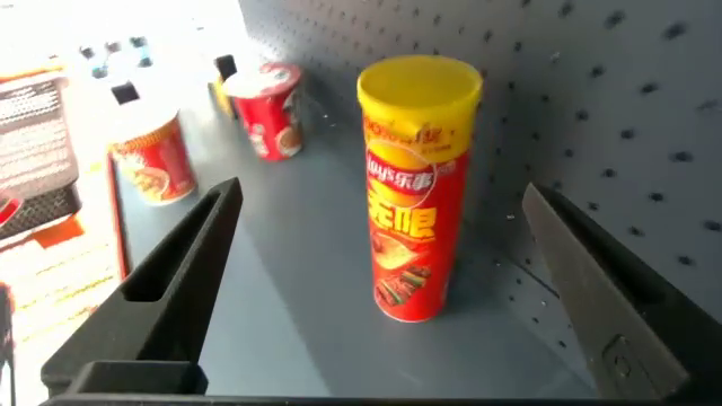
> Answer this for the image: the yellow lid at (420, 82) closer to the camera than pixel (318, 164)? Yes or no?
Yes
